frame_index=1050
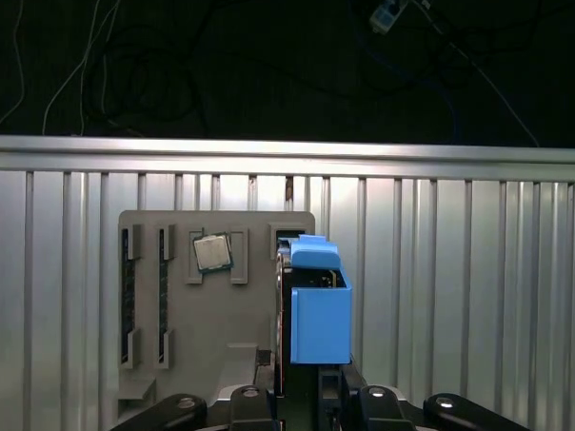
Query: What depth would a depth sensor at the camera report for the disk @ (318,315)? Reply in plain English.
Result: The camera is separated from the disk @ (318,315) by 0.12 meters.
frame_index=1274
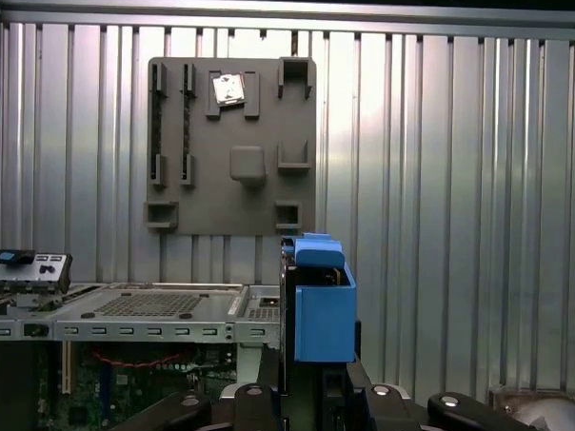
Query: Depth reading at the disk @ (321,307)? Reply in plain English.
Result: The z-distance from the camera to the disk @ (321,307) is 0.12 meters.
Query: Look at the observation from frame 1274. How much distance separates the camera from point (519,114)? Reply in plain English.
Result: The depth at point (519,114) is 0.48 meters.
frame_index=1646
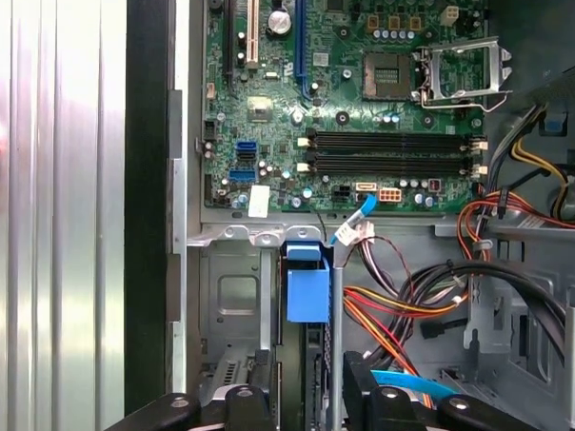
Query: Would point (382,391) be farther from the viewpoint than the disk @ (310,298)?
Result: No.
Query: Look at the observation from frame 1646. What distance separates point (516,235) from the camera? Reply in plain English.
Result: The camera sees point (516,235) at a depth of 0.28 meters.
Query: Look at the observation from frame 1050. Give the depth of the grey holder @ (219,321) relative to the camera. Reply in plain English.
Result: The depth at the grey holder @ (219,321) is 0.40 meters.
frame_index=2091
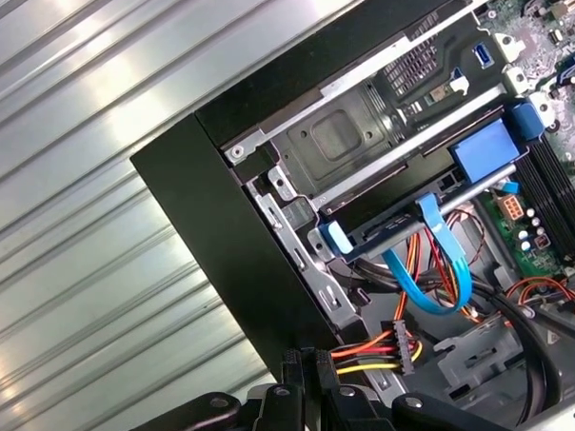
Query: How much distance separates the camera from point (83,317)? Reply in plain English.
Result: The distance from the camera to point (83,317) is 0.35 meters.
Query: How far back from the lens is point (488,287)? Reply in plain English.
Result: The depth at point (488,287) is 0.29 meters.
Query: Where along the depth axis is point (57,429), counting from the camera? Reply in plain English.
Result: From the viewpoint of this photo, point (57,429) is 0.36 meters away.
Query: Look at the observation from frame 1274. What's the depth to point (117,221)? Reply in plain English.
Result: Looking through the camera, point (117,221) is about 0.46 meters away.
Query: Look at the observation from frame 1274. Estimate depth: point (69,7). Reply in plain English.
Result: Along the camera's viewing axis, point (69,7) is 0.46 meters out.
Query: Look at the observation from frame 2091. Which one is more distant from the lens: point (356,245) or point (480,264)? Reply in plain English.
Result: Of point (356,245) and point (480,264), the one farther from the camera is point (480,264).
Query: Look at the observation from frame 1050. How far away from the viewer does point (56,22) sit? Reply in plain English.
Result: The z-distance from the camera to point (56,22) is 1.22 meters.
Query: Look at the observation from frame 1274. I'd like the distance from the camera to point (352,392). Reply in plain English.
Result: The depth of point (352,392) is 0.12 meters.
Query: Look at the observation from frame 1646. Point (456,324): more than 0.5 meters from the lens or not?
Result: No.
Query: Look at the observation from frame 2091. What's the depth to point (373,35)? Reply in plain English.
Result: In camera coordinates, point (373,35) has a depth of 0.16 meters.
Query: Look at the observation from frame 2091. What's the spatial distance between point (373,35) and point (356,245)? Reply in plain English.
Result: The actual distance between point (373,35) and point (356,245) is close to 0.10 meters.
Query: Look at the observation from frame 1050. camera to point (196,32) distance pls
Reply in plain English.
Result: The distance between the camera and point (196,32) comes out to 1.23 meters.
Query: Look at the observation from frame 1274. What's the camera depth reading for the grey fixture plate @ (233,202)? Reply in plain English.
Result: The distance from the camera to the grey fixture plate @ (233,202) is 0.46 meters.
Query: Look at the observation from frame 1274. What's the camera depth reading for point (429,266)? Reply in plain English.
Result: The estimated depth of point (429,266) from the camera is 0.47 meters.
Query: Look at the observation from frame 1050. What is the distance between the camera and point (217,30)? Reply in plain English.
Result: Along the camera's viewing axis, point (217,30) is 1.23 meters out.
